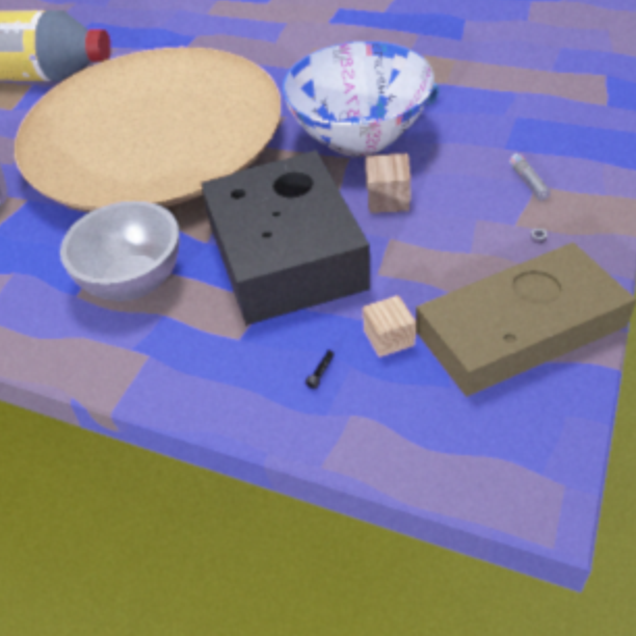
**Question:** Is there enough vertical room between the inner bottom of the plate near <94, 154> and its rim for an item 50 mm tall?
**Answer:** nope

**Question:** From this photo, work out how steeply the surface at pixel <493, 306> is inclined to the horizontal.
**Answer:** 0 deg

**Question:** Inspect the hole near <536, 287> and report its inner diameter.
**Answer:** 29 mm

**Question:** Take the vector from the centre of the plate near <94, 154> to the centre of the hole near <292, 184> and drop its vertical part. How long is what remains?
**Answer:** 171 mm

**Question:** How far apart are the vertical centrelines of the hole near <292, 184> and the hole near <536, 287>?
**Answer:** 175 mm

